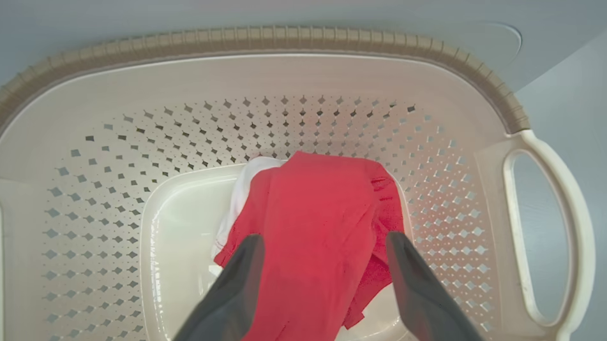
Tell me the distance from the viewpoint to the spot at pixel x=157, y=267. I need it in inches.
9

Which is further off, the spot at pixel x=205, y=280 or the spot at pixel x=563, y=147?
spot at pixel x=563, y=147

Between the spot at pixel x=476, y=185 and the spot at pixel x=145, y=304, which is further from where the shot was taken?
spot at pixel x=145, y=304

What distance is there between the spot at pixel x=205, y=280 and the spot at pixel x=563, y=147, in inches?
16

